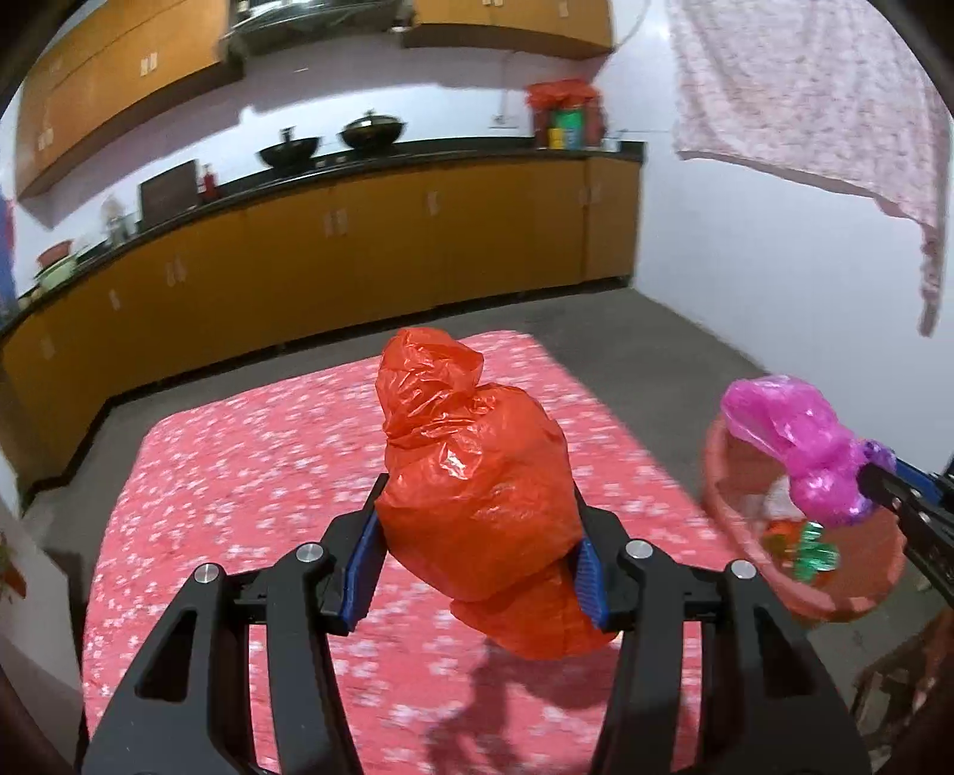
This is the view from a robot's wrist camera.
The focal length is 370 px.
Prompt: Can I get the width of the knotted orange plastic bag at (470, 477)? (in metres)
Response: 0.052 metres

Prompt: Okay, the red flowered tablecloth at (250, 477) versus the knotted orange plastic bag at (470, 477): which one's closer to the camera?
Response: The knotted orange plastic bag

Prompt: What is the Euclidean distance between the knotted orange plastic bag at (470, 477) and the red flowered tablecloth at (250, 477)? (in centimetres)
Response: 30.4 centimetres

